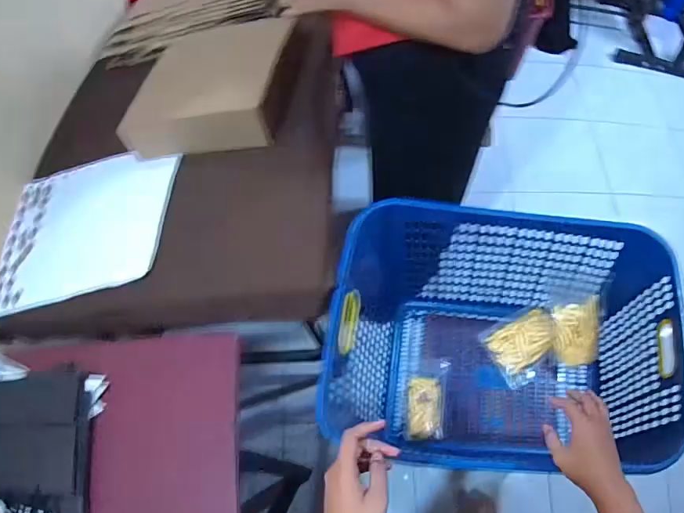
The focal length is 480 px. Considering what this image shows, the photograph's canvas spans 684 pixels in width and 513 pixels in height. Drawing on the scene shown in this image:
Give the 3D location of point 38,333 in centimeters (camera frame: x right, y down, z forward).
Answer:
(-58.2, 10.7, 76.8)

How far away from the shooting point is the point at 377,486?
0.431m

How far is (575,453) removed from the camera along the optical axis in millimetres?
474

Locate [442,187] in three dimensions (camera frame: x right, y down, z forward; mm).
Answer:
(237, -170, 1147)

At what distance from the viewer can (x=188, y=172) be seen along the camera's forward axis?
2.892ft

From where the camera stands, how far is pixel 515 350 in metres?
0.901

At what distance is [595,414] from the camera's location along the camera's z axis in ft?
1.653

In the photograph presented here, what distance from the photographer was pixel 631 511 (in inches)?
15.56

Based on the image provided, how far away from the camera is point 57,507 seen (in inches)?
24.87

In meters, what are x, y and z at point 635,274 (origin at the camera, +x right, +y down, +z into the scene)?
(0.543, 0.017, 0.779)

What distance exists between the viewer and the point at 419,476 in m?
1.298

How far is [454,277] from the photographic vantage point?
0.969 m
